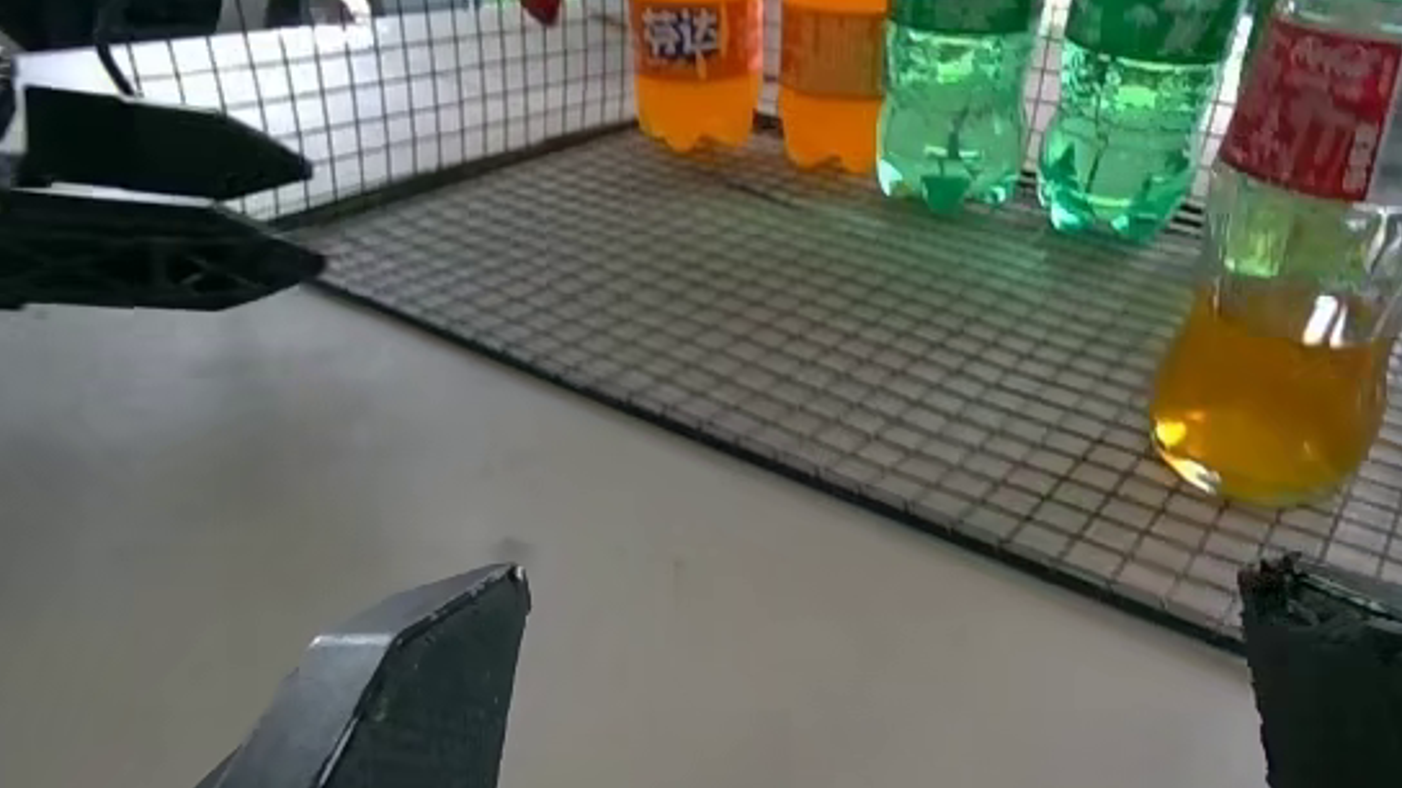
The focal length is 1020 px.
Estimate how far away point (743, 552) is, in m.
0.241
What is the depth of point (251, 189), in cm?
33.5
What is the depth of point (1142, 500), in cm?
26.4
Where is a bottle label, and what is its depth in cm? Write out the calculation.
Location: (686, 39)
Endpoints: (632, 39), (758, 39)
Size in pixels = 758 − 632 = 126 px
Physical size ≈ 5.8 cm
Depth = focal length × physical size ÷ size in pixels = 1020 × 5.8 ÷ 126 = 47.0 cm
